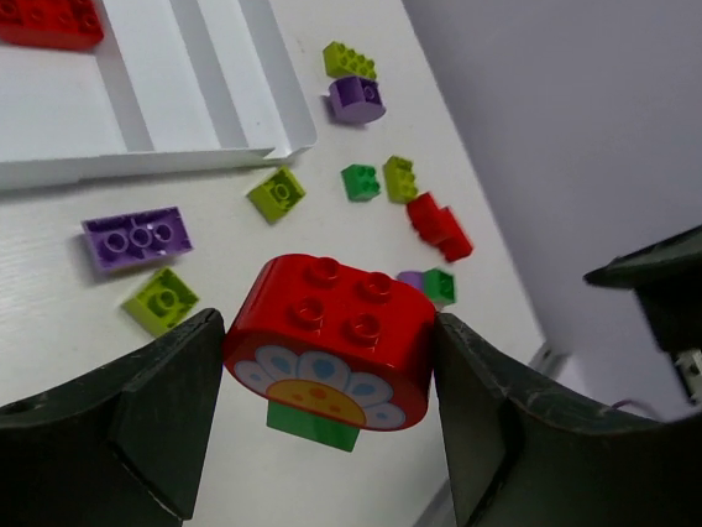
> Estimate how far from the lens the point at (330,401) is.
147 millimetres
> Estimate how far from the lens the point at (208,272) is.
357 millimetres
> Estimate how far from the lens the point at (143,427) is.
89 millimetres
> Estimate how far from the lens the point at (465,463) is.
106 millimetres
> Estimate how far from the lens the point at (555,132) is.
704 millimetres
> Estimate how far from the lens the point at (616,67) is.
638 millimetres
